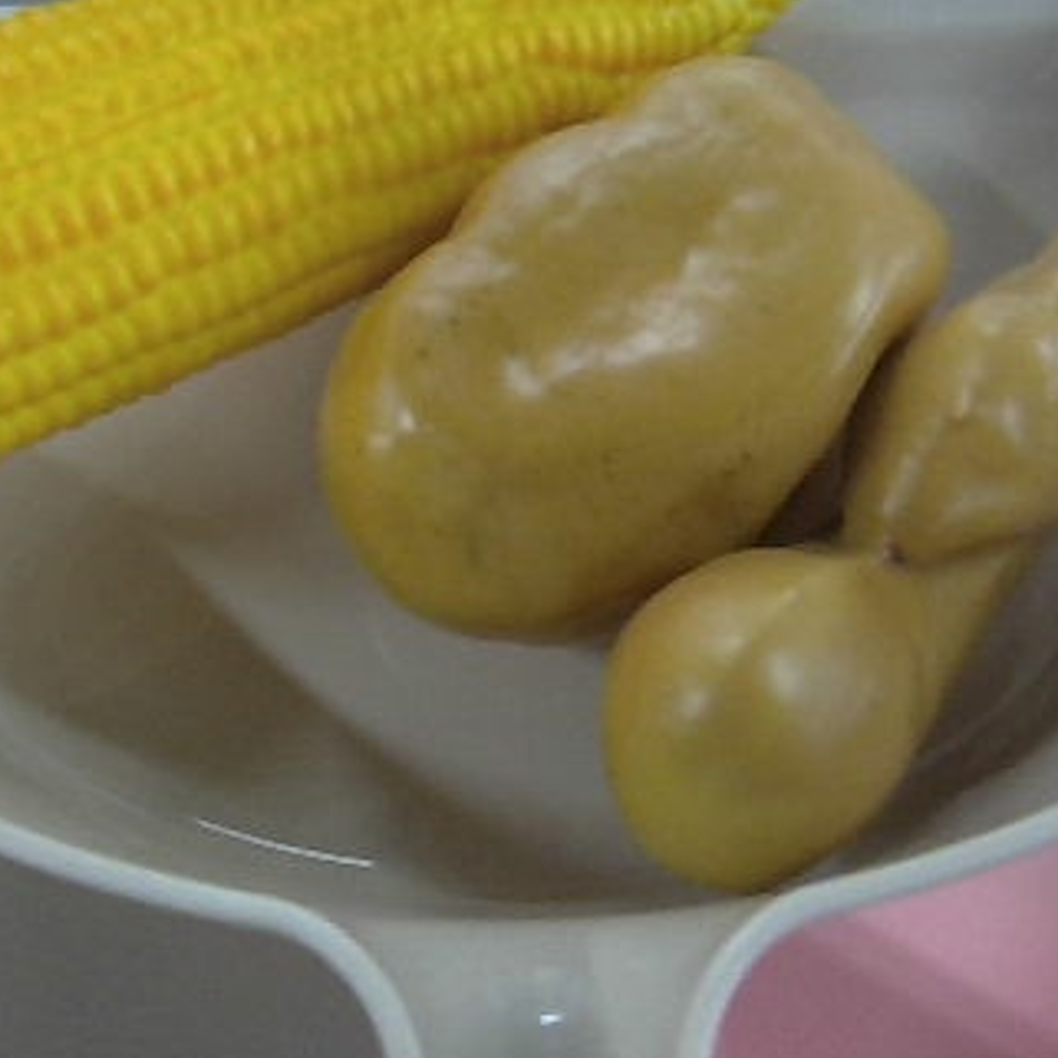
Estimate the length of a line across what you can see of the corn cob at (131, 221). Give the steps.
Physical size ≈ 4.8 cm
Endpoints: (52, 5), (186, 370)
Size in the image = √((186 − 52)² + (370 − 5)²) = 389 px
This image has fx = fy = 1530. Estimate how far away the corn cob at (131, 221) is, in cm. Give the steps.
Depth = focal length × physical size ÷ size in the image = 1530 × 4.8 ÷ 389 = 18.9 cm
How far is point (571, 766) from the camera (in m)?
0.204
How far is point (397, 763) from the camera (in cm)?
21.0
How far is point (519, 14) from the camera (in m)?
0.195
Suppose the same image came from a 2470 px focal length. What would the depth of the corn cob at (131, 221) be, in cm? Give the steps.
Depth = focal length × physical size ÷ size in the image = 2470 × 4.8 ÷ 389 = 30.5 cm
